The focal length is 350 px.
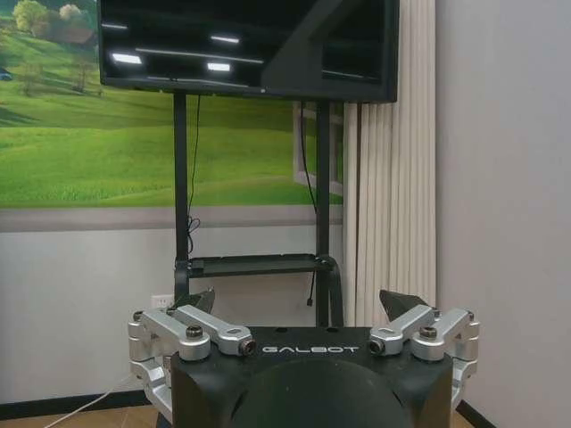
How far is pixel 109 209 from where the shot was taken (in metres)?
1.297

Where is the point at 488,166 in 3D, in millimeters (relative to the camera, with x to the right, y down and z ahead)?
(698, -170, 1165)

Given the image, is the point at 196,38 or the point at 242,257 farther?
the point at 242,257

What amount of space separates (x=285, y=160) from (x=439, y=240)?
0.703 m

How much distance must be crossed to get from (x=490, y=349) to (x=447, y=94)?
37.30 inches

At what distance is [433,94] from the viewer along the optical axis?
1.352 m

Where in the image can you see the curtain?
(388, 178)

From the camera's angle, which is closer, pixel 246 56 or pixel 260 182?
pixel 246 56

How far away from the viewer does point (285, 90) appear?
1.146m

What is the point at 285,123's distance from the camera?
4.575 feet

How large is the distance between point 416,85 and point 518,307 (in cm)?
86.0

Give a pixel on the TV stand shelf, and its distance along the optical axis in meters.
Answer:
(254, 264), 1.199 meters

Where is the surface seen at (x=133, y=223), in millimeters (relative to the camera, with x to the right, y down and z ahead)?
(-556, 25, 1316)

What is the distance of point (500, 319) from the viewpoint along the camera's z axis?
113.4 centimetres

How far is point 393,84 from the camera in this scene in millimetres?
1229

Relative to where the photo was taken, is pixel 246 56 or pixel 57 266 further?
pixel 57 266

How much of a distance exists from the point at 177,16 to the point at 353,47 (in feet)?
1.893

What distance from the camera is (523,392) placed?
106.1 centimetres

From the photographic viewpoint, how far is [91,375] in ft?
4.366
